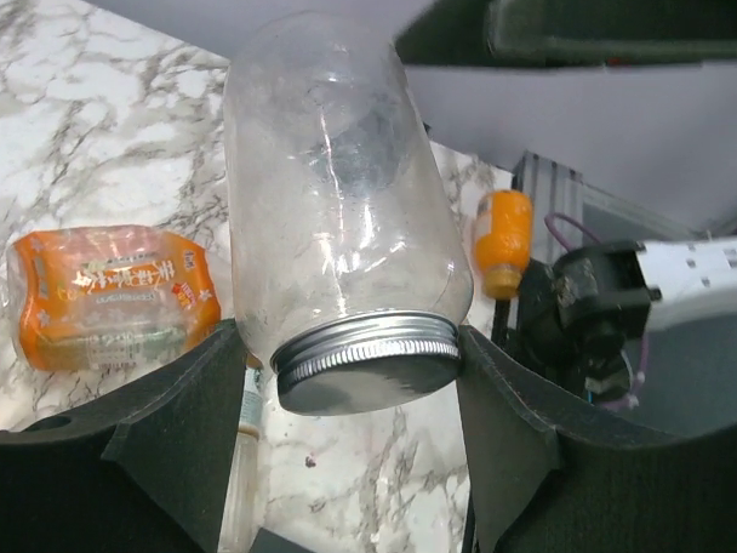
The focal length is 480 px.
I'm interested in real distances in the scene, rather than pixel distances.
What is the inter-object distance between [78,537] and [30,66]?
65.3 cm

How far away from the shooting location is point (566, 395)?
0.299ft

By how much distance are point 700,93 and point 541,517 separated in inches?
25.93

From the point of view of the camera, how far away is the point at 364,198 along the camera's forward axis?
0.423 feet

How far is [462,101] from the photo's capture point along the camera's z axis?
642 millimetres

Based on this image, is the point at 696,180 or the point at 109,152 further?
the point at 696,180

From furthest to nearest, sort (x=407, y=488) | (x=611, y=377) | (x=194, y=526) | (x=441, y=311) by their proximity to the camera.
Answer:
(x=611, y=377)
(x=407, y=488)
(x=441, y=311)
(x=194, y=526)

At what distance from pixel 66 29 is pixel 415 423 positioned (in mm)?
630

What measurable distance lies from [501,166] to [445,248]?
623 millimetres

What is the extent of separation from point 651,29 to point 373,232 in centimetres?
9.4

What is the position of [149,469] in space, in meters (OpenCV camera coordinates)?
(-0.037, 0.033, 0.081)

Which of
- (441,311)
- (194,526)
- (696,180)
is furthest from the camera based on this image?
(696,180)

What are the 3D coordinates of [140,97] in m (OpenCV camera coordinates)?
(-0.270, -0.211, 0.560)

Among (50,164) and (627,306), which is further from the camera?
(50,164)

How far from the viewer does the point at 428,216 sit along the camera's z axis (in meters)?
0.134

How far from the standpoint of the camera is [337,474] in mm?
389

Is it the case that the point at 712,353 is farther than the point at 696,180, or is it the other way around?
the point at 696,180

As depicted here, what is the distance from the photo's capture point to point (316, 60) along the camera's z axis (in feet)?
0.490

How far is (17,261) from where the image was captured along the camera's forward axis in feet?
1.143

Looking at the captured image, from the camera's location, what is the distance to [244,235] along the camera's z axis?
0.140m

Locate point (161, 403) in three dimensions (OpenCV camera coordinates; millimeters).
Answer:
(-38, 23, 86)

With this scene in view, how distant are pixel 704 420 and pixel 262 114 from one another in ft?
1.899

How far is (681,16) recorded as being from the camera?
12.8cm
